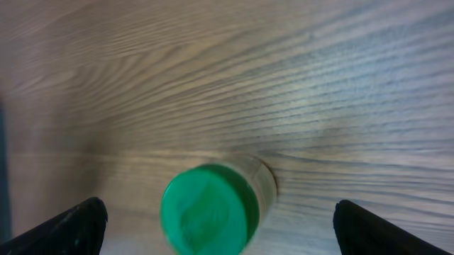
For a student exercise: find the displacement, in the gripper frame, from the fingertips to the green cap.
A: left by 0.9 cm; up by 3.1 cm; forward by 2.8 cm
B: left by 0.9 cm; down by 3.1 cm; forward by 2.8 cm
B: left by 0.9 cm; down by 3.1 cm; forward by 2.8 cm
